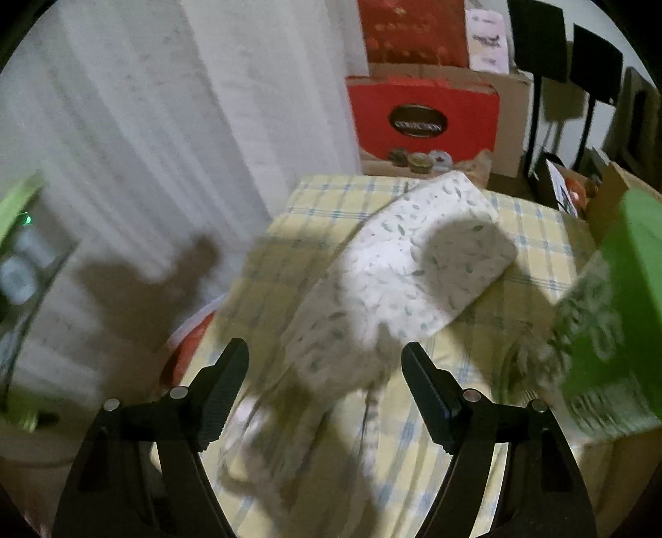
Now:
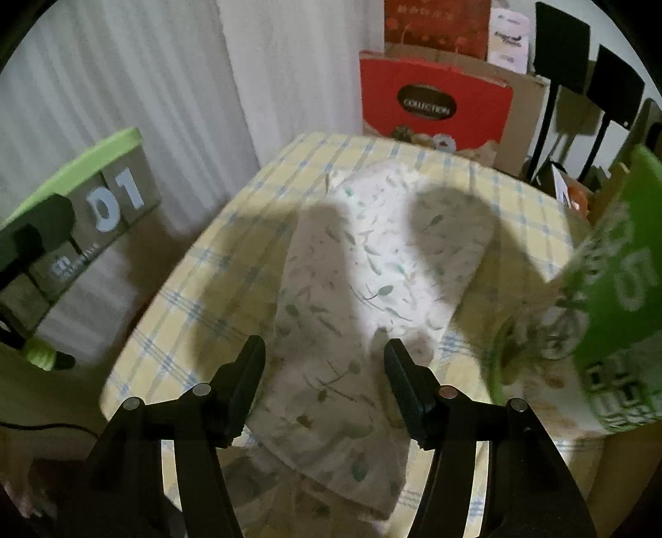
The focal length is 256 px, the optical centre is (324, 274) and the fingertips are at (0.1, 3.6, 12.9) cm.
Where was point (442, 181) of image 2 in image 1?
[447, 215]
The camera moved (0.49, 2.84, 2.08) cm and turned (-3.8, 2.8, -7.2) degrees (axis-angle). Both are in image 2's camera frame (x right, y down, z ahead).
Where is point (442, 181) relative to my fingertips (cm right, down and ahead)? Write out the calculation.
In image 1: (447, 215)
Lens distortion: too large to triangulate
Estimated depth ≈ 21.3 cm
Right of the camera ≈ 11.3 cm
Down from the camera ≈ -8.8 cm
Offset = (right, down, depth) - fingertips = (11.3, -8.8, 21.3) - (0.1, 3.6, 12.9) = (11.2, -12.4, 8.4) cm
Between the fingers? no
